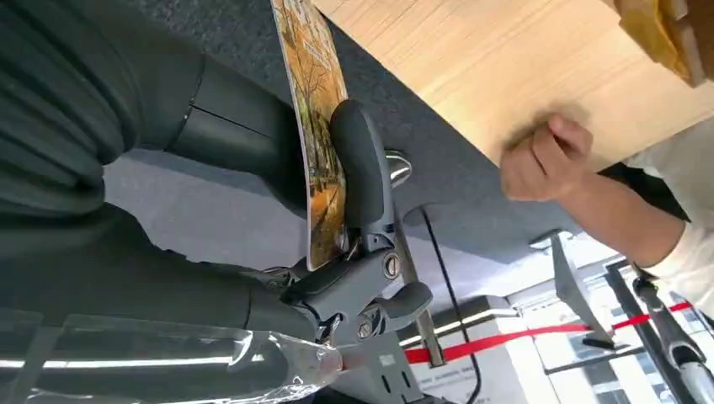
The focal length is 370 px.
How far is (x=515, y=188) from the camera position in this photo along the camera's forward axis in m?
0.415

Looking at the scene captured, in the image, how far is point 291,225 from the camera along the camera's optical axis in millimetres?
2139

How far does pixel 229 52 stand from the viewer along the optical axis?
106.7 centimetres

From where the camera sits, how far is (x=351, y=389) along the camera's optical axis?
3.419 feet

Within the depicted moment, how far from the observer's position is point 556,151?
375mm

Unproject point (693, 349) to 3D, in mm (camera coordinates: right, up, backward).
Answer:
(1333, -577, -1435)

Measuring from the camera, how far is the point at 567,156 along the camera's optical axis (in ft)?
1.284

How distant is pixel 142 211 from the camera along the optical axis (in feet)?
5.473

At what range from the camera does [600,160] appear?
50.3cm

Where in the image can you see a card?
(317, 127)
